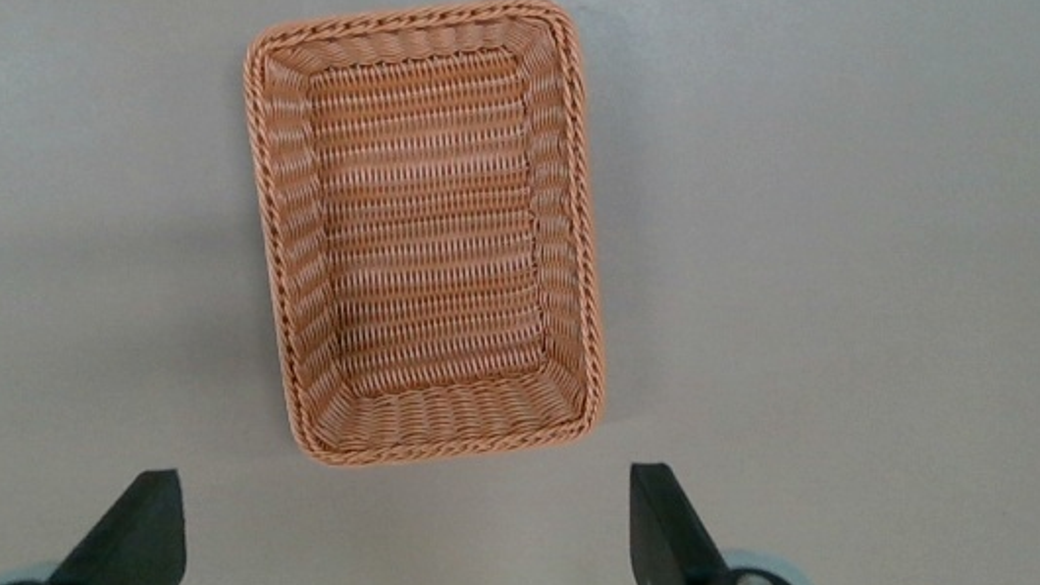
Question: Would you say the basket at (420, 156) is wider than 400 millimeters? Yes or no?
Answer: no

